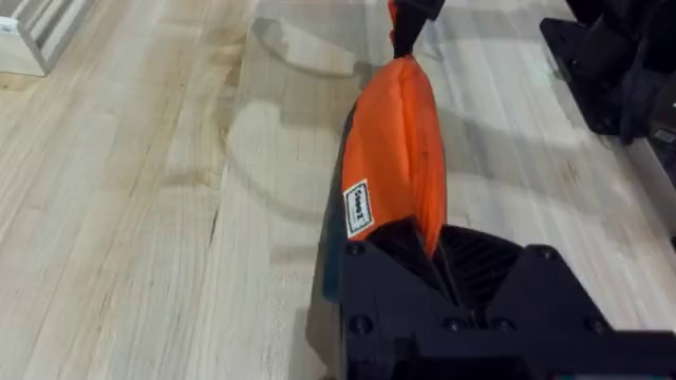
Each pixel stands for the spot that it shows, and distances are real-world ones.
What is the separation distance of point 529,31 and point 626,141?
0.188 metres

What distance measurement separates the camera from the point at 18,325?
244mm

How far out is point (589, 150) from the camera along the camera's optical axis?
15.75 inches

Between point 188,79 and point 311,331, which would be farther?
point 188,79

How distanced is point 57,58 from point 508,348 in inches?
17.04

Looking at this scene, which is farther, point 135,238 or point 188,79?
point 188,79

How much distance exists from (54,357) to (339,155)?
0.814ft

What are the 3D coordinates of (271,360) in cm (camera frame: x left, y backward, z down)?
(4.1, -25.3, 10.9)

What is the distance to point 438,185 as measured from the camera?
7.66 inches

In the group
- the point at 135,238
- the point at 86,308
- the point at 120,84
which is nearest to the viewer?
the point at 86,308

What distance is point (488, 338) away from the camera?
11.0cm

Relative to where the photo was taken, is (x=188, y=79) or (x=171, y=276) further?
(x=188, y=79)

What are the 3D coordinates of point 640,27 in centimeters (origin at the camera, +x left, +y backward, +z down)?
(-31.4, -39.6, -17.1)

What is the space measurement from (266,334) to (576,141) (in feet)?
1.190

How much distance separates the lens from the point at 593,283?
0.318 meters

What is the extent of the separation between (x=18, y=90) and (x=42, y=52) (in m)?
0.041

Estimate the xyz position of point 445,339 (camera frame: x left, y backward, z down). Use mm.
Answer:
(-31, -109, 41)

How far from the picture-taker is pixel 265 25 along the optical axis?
426 mm

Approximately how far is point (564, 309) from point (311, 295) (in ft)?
0.601

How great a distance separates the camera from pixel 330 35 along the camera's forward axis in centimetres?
43.3

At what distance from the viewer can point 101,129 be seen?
0.327 metres

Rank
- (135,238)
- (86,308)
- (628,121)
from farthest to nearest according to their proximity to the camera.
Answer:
1. (628,121)
2. (135,238)
3. (86,308)

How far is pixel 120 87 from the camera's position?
0.354 metres
